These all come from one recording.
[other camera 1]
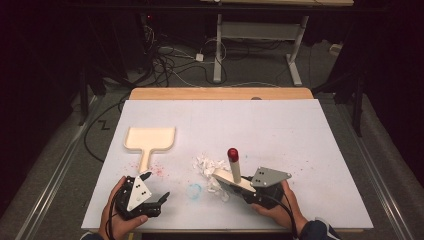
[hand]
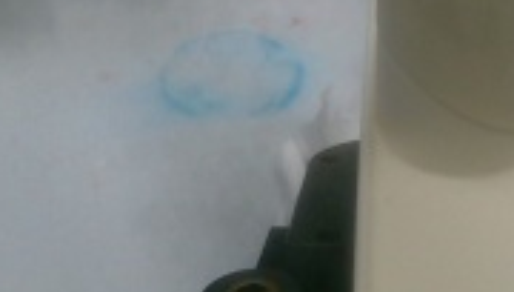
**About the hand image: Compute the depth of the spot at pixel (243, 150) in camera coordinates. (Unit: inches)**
7.8 inches

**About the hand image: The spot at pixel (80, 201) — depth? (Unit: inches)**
7.5 inches

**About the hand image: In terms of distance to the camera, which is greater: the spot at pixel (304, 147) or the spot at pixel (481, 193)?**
the spot at pixel (304, 147)

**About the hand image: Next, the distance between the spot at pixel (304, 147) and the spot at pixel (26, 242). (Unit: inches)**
3.2 inches

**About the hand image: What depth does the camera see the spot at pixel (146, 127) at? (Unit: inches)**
8.1 inches

